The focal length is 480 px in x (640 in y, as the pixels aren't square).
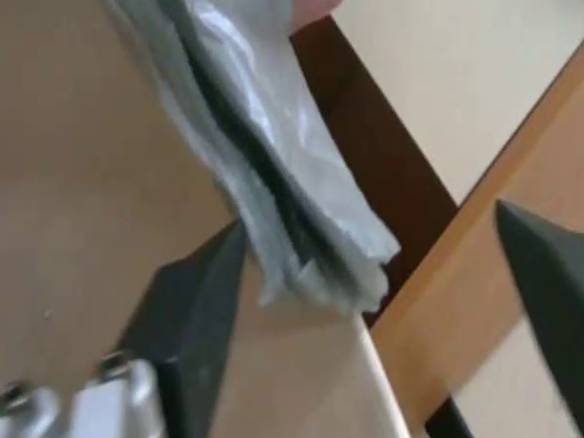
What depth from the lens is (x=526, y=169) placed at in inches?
12.29

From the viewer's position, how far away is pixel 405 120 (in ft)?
1.179

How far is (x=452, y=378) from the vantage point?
23.34 inches

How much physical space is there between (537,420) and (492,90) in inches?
16.28

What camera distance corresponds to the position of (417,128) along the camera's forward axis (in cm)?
35.3

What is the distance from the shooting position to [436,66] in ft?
1.126

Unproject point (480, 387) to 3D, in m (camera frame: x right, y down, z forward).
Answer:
(0.262, 0.175, 0.644)

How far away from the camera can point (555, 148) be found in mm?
320

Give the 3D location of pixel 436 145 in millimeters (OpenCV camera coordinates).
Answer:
(107, -41, 343)

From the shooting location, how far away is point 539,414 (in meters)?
0.584

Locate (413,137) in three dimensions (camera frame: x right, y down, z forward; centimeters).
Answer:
(9.3, -4.7, 35.5)

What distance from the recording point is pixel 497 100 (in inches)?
12.29

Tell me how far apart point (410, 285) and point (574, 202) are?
19.9 centimetres

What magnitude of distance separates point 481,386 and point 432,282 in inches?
14.25

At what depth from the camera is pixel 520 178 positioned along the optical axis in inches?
12.47

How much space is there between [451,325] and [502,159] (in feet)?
0.562
